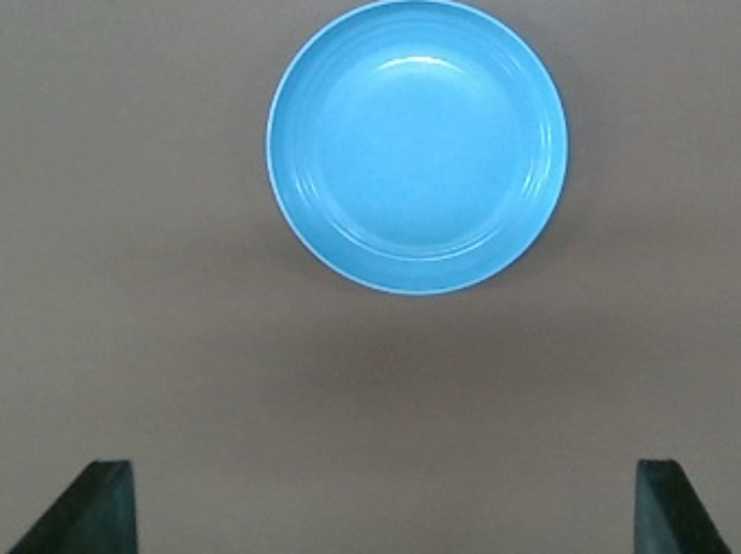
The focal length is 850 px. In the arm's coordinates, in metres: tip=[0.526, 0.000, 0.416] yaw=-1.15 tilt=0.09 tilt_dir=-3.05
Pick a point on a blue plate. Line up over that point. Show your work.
Blue plate: at (417, 121)
Where the gripper would land: (443, 143)
Error right in the image ≈ -0.017 m
Error up in the image ≈ 0.015 m
Image right, in the arm's axes = (cos(yaw), sin(yaw)) = (cos(-1.15), sin(-1.15)) = (0.408, -0.913)
Image up, in the arm's axes = (-sin(yaw), cos(yaw)) = (0.913, 0.408)
Move = error right × image right + error up × image up = -0.017 × (0.408, -0.913) + 0.015 × (0.913, 0.408) = (0.007, 0.022) m
New position = tip + move = (0.526, 0.000) + (0.007, 0.022) = (0.533, 0.022) m
Length of the move = √(0.007² + 0.022²) = 0.023 m
Lined up to begin with (within 0.02 m)? 0.023 ≥ 0.02, so no
